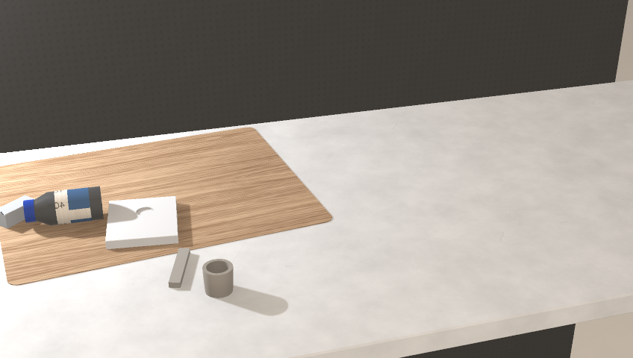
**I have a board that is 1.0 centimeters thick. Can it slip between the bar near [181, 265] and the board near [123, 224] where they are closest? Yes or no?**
Yes

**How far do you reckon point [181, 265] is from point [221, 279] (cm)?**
About 8.4 centimeters

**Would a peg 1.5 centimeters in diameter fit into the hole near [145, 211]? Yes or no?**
Yes

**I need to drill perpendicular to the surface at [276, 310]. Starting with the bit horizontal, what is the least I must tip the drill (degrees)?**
About 90 deg

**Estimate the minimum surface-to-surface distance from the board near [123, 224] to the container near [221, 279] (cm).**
About 10.5 centimeters

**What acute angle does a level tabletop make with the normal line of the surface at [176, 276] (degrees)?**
About 90 deg

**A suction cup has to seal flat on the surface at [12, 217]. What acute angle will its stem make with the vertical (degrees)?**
About 90 deg

